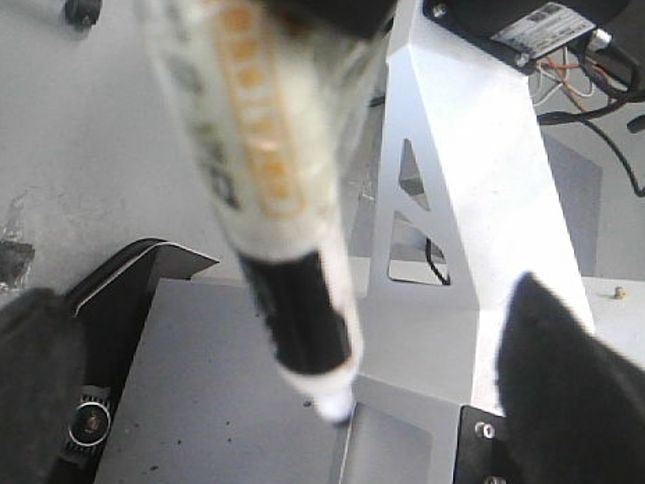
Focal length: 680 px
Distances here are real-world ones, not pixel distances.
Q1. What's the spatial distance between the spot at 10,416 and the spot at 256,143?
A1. About 5.3 cm.

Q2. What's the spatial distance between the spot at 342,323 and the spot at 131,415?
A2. About 76.2 cm.

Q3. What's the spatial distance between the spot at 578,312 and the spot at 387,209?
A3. About 18.4 cm.

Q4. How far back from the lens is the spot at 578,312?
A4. Close to 57.4 cm.

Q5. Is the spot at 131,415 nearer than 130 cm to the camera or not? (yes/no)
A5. yes

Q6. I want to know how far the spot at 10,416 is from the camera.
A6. About 9.4 cm.

